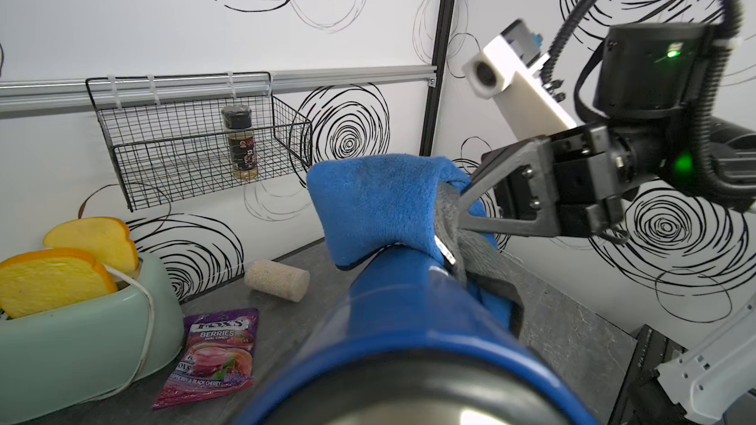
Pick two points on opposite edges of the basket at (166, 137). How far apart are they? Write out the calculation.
Actual size ≈ 21.3 cm
Edges: (191, 75), (218, 190)
Size in the image = √((218 - 191)² + (190 - 75)²) = 118 px
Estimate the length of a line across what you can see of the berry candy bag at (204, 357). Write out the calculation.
Actual size ≈ 15.3 cm
Edges: (199, 314), (209, 398)
Size in the image = √((209 - 199)² + (398 - 314)²) = 85 px
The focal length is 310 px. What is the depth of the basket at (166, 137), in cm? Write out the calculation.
Depth = focal length × actual size / size in the image = 310 × 21.3 / 118 = 56.0 cm
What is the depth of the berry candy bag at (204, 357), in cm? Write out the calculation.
Depth = focal length × actual size / size in the image = 310 × 15.3 / 85 = 55.8 cm
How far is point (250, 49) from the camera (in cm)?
58.6
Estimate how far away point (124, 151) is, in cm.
49.2
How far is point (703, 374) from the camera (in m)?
0.410
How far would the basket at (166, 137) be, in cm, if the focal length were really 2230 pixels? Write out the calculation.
Depth = focal length × actual size / size in the image = 2230 × 21.3 / 118 = 402.5 cm
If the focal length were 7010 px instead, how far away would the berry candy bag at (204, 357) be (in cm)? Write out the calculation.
Depth = focal length × actual size / size in the image = 7010 × 15.3 / 85 = 1261.8 cm
